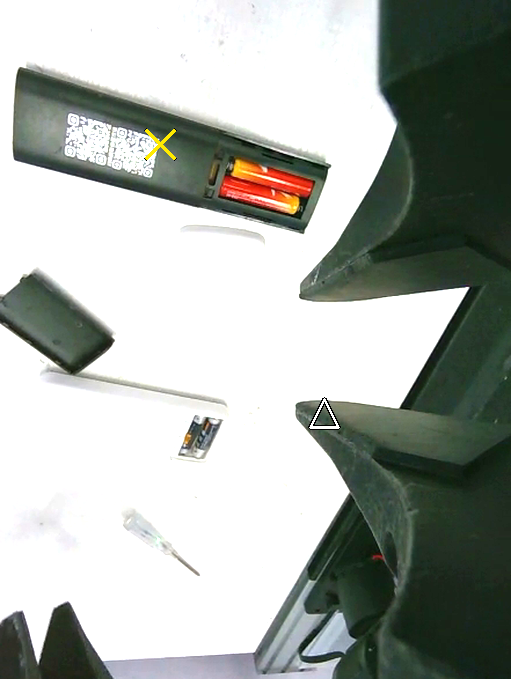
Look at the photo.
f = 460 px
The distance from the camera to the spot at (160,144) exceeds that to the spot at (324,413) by 89mm.
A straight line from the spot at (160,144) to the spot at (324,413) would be 155mm long.
